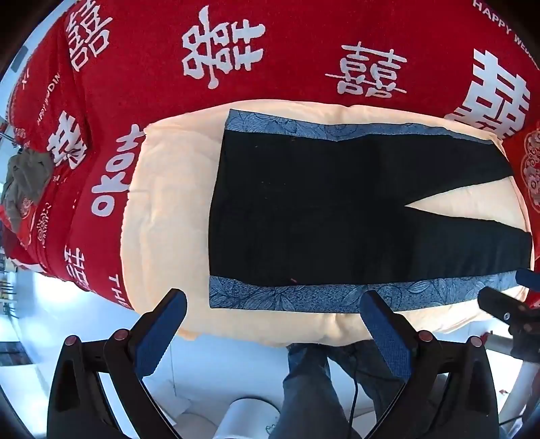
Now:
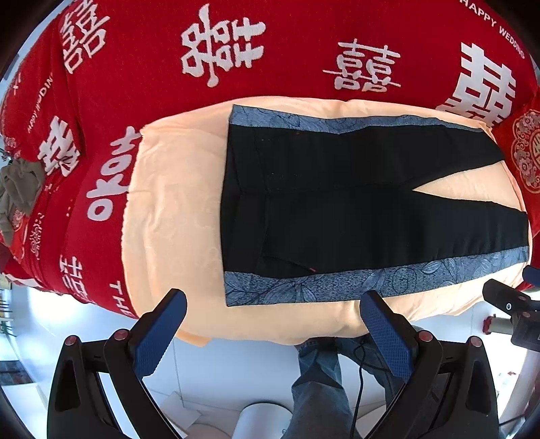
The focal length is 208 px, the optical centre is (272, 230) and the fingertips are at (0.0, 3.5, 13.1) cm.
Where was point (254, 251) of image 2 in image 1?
[240, 257]
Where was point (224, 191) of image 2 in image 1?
[214, 196]
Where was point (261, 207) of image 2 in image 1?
[248, 215]
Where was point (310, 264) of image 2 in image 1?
[291, 274]
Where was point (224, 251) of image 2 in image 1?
[210, 255]
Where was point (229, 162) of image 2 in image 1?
[221, 168]
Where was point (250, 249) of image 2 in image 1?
[235, 256]
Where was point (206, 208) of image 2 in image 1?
[198, 212]
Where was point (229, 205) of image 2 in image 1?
[217, 211]
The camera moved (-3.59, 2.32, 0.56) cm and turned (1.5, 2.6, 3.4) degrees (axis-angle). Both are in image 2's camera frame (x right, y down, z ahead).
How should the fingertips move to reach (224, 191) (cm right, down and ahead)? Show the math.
Same point in image 1: (214, 196)
Lens distortion: small
Without the rotation = (214, 196) rotated by (-1.5, -2.6, -3.4) degrees = (202, 205)
Disparity in x = 202 - 224 = -22 px
Pixels from centre = 202 - 272 = -70 px
Depth = (focal length * move right - pixels from centre * move ahead) / disparity = (208 * (-3.59) - (-70) * 0.56) / (-22) = (-746.72 - (-39.2)) / (-22) = -707.52 / (-22) = 32.2 cm
Right of the camera: about -7.6 cm
Down from the camera: about -6.2 cm
From the fingertips = (right, down, depth) - fingertips = (-7.6, -6.2, 32.2) - (0.0, 3.5, 13.1) = (-7.6, -9.7, 19.1) cm
Between the fingers? no
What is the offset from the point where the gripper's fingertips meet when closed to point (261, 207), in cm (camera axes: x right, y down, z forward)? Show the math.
Same point in image 1: (248, 215)
Lens distortion: small
Without the rotation = (248, 215) rotated by (-1.5, -2.6, -3.4) degrees = (238, 222)
Disparity in x = 238 - 261 = -23 px
Pixels from centre = 238 - 272 = -34 px
Depth = (focal length * move right - pixels from centre * move ahead) / disparity = (208 * (-3.59) - (-34) * 0.56) / (-23) = (-746.72 - (-19.04)) / (-23) = -727.68 / (-23) = 31.6 cm
Right of the camera = (x - centre x) * depth / focal length = (261 - 272) * 31.6 / 208 = -1.7 cm
Down from the camera = (y - centre y) * depth / focal length = (207 - 230) * 31.6 / 208 = -3.5 cm
From the fingertips = (right, down, depth) - fingertips = (-1.7, -3.5, 31.6) - (0.0, 3.5, 13.1) = (-1.7, -7.0, 18.5) cm
Between the fingers? no
